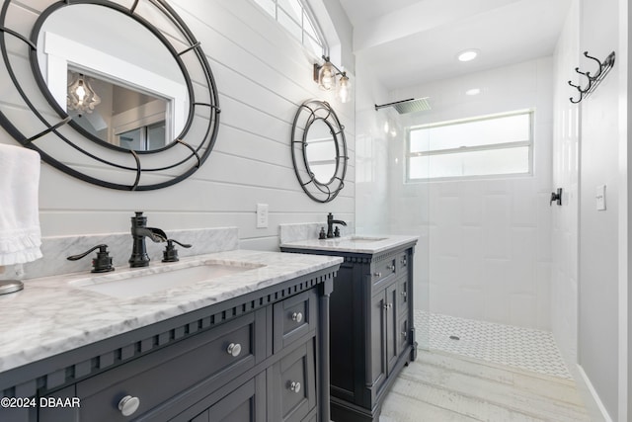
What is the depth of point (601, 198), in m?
1.409
